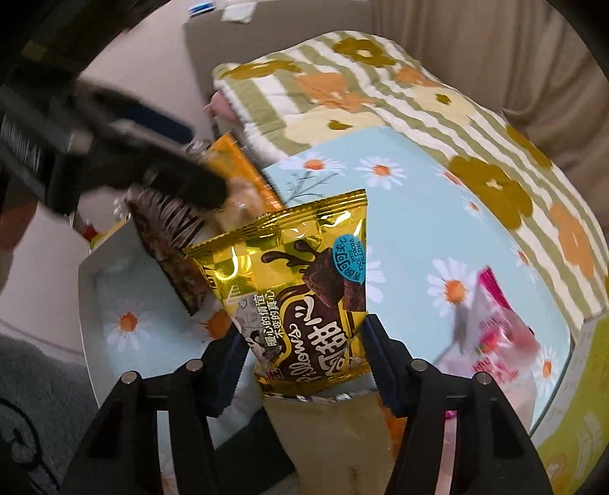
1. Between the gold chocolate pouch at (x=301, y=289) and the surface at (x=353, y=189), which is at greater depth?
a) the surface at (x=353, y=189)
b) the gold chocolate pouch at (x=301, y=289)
a
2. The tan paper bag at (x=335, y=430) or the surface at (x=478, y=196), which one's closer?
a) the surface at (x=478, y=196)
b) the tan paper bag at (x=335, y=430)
b
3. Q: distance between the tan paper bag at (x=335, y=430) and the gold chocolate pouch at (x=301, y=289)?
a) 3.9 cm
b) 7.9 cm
b
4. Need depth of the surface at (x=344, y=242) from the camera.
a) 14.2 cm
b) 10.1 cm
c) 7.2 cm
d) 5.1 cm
b
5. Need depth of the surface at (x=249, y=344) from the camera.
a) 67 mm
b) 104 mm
b
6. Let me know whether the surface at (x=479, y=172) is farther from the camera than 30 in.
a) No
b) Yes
a
